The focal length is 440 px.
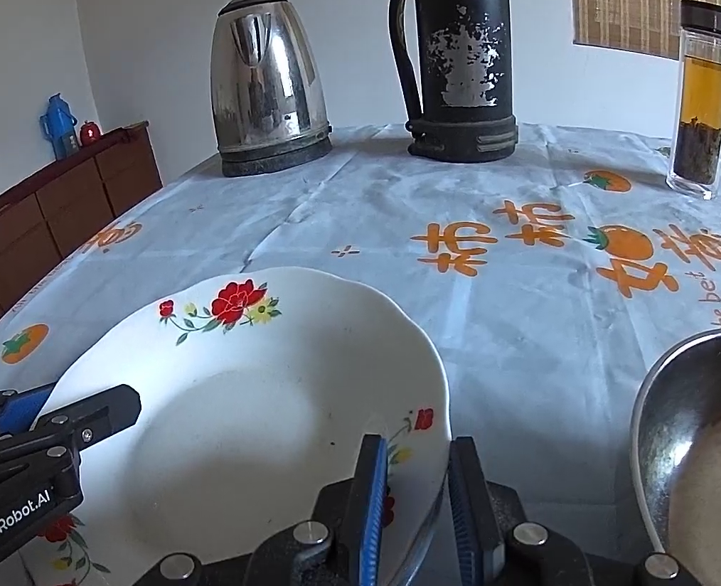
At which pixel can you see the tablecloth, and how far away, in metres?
(477,343), 0.222 metres

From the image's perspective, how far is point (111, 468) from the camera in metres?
0.16

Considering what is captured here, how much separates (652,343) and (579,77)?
5.486ft

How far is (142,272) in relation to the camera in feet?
1.19

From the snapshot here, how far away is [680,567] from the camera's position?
51mm

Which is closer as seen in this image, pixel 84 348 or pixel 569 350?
pixel 569 350

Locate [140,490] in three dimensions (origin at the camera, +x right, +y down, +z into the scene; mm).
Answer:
(-95, 79, 154)

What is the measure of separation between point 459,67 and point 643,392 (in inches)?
16.71

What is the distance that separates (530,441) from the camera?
16.6 centimetres

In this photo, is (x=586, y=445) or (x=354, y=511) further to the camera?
(x=586, y=445)

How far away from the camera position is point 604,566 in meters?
0.06

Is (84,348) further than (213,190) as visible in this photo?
No

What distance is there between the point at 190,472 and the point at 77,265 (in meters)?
0.38

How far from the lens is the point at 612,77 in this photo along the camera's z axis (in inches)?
54.14

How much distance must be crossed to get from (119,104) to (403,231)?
8.493 feet

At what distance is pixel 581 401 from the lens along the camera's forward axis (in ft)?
0.58

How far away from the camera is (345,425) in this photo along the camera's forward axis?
162 mm

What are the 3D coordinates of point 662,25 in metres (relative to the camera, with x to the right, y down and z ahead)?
(1.129, -1.107, 1.174)
